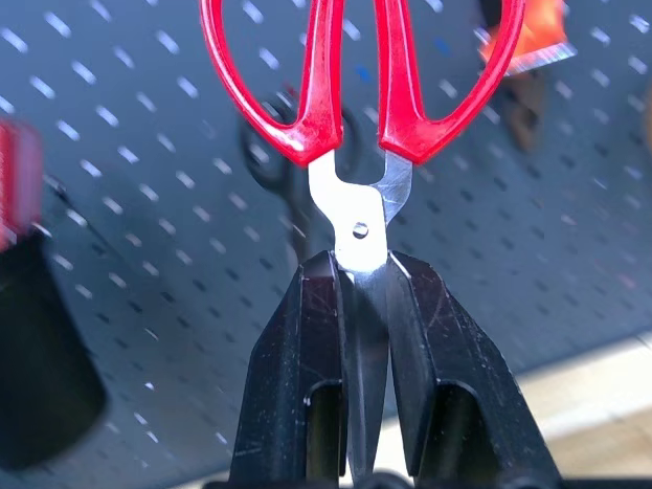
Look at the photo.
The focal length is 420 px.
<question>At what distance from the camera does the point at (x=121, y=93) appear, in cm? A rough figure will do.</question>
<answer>22 centimeters</answer>
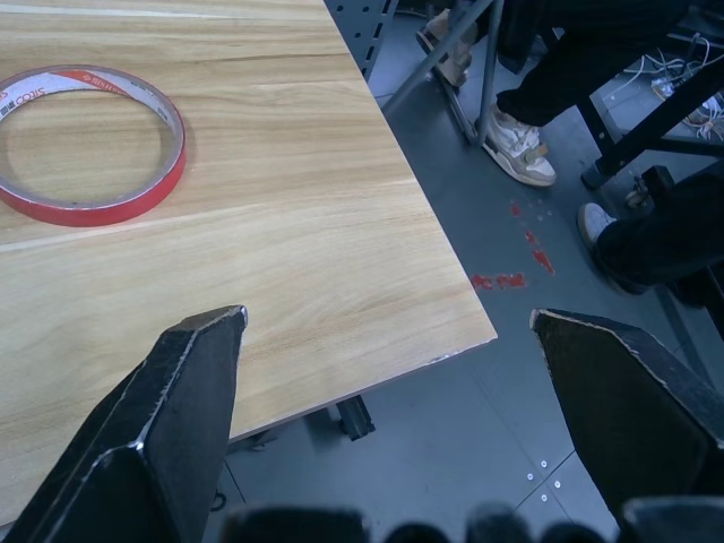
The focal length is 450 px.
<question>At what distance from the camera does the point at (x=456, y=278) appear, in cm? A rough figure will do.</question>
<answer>23 centimeters</answer>
